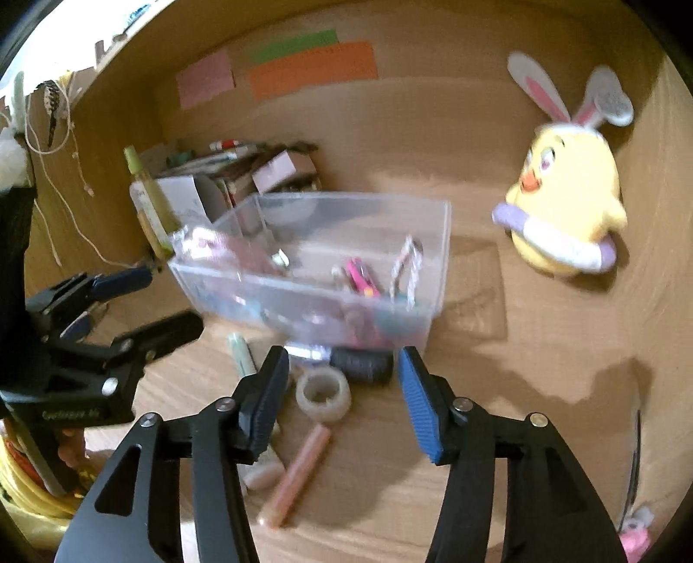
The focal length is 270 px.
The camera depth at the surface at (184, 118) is 389 mm.
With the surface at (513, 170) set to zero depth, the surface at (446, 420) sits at -228 mm.
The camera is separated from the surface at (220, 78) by 322 mm.
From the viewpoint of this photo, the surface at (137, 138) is 361 mm away.
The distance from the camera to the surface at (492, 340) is 207 mm.
